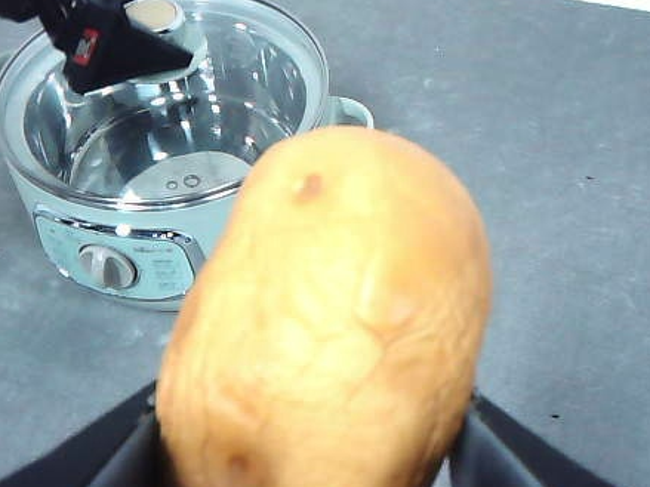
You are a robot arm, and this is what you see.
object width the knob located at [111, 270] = 0.037 m
